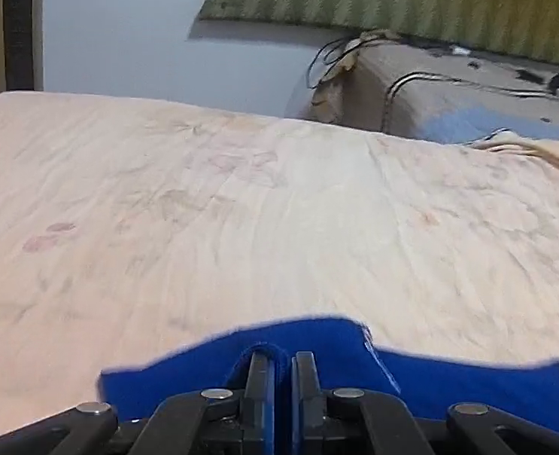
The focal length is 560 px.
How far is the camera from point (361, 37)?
4.580 feet

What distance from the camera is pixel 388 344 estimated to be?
1.320 ft

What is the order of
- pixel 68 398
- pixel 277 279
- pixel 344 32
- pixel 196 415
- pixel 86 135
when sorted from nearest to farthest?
pixel 196 415 < pixel 68 398 < pixel 277 279 < pixel 86 135 < pixel 344 32

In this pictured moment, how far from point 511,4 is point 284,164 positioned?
1.159 meters

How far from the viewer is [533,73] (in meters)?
1.393

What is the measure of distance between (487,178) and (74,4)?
3.682 ft

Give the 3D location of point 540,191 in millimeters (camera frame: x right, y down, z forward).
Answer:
(331, -46, 663)

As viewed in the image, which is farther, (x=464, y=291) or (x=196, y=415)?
(x=464, y=291)

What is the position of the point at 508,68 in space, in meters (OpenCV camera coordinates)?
(0.620, -0.434, 1.405)

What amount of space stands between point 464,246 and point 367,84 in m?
0.783

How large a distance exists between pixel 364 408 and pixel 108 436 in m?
0.045

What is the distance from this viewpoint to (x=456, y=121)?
3.141ft

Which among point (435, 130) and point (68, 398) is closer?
point (68, 398)

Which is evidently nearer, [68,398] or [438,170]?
[68,398]

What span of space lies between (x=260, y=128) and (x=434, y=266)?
308 millimetres

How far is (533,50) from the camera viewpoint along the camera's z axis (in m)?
1.492

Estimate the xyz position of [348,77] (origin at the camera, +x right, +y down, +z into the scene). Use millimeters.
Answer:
(168, -367, 1339)

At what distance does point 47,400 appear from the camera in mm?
315

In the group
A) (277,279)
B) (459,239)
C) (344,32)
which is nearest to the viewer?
(277,279)

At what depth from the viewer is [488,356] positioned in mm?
402

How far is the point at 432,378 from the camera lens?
1.223ft

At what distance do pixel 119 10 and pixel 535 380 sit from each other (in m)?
1.304

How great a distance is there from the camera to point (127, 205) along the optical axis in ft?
1.680
